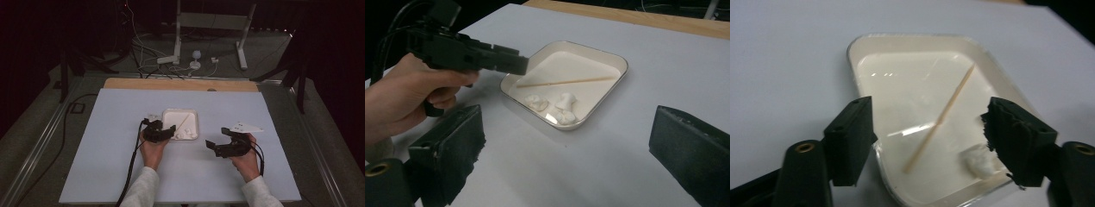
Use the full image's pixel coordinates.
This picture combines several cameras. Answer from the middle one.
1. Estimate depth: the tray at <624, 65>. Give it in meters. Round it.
The depth is 0.26 m.
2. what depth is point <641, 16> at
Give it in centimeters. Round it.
About 41 cm from the camera.
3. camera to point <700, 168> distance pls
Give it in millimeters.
Roughly 66 mm from the viewpoint.
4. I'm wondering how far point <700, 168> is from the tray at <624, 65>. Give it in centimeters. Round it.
They're about 22 cm apart.
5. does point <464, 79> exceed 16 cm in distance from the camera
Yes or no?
Yes
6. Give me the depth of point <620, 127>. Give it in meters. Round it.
I'd say 0.22 m.
